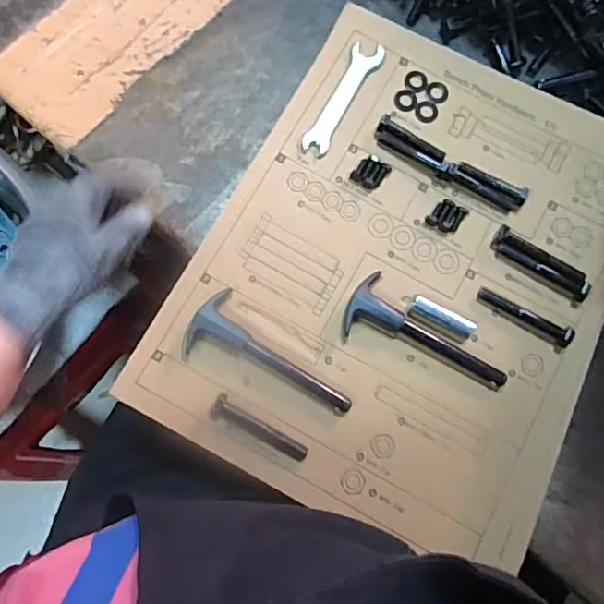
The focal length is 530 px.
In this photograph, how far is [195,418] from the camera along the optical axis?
1.278ft

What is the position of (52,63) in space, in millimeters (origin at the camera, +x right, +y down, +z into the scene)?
(-219, -209, 467)

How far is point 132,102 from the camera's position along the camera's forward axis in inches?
18.35

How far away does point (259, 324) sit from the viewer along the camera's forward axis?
0.406 metres

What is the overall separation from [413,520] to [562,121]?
1.147 ft

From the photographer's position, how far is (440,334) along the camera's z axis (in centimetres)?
41.1

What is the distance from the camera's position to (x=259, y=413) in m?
0.392

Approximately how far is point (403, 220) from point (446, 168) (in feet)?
0.173

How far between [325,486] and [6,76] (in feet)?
1.434

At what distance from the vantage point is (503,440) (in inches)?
15.73

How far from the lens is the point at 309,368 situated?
1.319ft

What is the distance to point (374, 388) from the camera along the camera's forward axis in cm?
40.2

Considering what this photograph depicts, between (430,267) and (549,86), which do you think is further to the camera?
(549,86)

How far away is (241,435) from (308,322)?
0.320 ft

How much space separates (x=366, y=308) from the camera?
15.65 inches

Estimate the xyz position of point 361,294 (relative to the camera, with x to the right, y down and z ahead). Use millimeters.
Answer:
(45, -6, 400)

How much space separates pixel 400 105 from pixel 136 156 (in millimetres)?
229

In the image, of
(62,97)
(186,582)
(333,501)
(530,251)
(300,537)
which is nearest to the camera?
(186,582)

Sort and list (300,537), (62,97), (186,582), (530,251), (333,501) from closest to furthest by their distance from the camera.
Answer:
(186,582) → (300,537) → (333,501) → (530,251) → (62,97)

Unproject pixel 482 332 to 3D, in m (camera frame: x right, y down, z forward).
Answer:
(0.141, 0.023, 0.416)

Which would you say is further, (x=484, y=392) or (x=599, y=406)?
(x=599, y=406)

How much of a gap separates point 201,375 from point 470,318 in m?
0.210

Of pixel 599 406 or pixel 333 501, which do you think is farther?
pixel 599 406
